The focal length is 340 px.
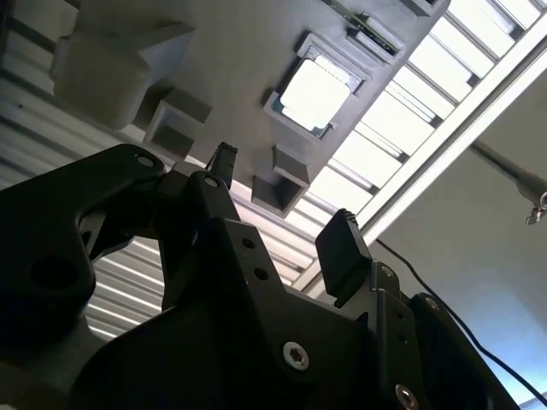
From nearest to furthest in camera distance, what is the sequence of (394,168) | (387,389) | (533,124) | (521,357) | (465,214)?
1. (387,389)
2. (394,168)
3. (533,124)
4. (465,214)
5. (521,357)

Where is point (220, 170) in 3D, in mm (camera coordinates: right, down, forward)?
(-19, -13, 125)

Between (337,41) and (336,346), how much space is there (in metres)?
0.229

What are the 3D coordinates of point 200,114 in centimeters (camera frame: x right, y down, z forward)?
(-5.4, -6.7, 25.2)

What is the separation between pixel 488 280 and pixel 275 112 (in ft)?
5.465

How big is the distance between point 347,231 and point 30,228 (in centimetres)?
10.9

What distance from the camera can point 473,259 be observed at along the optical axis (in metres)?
1.463

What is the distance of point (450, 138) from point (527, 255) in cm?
153.3

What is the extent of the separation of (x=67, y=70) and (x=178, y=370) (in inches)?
4.63

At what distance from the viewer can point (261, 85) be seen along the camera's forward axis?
10.29 inches

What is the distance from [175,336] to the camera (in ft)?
0.219

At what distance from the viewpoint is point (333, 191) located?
0.320 meters

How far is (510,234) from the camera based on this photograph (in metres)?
1.394

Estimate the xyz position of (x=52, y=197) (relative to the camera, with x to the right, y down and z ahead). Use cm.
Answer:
(-4.9, -0.2, 7.5)

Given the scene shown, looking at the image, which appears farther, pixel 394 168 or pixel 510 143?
pixel 510 143

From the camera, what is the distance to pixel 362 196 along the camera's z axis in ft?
1.060

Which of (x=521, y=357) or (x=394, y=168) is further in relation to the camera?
(x=521, y=357)

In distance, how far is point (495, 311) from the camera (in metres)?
1.653

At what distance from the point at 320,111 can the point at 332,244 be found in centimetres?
14.3

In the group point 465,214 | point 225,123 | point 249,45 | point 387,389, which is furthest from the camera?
point 465,214

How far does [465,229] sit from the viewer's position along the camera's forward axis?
137.6 centimetres

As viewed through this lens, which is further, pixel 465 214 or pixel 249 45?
pixel 465 214

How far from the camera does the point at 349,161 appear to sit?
0.997 feet
